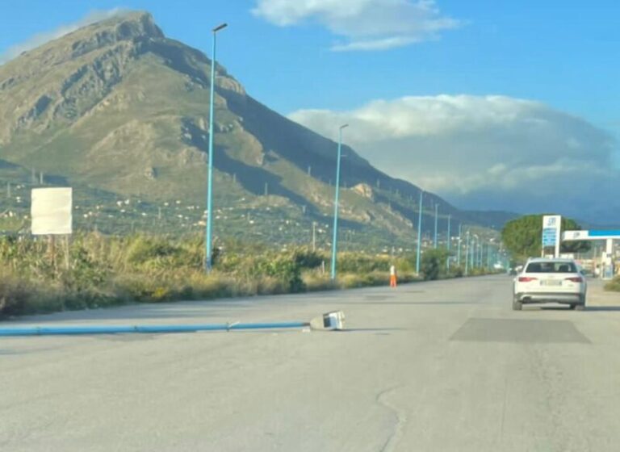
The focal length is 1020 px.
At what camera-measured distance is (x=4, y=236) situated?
29641 millimetres

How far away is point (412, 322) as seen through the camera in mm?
23172

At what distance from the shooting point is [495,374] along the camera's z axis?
13516 millimetres

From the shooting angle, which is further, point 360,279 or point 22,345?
point 360,279

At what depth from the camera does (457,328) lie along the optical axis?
21.5 m

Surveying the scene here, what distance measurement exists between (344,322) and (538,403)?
11294 millimetres

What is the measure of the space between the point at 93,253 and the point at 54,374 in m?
18.7

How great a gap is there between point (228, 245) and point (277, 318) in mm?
35966

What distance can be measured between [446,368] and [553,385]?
1.85 m

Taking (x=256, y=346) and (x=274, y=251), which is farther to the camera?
(x=274, y=251)

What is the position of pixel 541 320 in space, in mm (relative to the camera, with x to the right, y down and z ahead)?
(5628, 2308, 24719)

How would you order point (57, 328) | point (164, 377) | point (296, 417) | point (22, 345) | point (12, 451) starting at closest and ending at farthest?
point (12, 451) < point (296, 417) < point (164, 377) < point (22, 345) < point (57, 328)

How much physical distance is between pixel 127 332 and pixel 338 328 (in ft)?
13.7

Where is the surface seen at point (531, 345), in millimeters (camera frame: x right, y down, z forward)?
(3862, 2089, 17703)

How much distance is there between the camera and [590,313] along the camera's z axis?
29.0m

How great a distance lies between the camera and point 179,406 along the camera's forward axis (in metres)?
10.1

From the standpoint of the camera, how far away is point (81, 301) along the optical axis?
83.6 feet

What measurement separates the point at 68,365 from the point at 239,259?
109 ft

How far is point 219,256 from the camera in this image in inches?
1826

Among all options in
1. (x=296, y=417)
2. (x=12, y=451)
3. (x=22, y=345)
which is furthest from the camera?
(x=22, y=345)

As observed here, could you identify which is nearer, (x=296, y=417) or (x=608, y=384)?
(x=296, y=417)

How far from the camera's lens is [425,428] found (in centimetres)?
933

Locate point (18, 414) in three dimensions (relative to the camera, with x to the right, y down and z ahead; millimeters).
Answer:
(-2711, 1751, 9438)
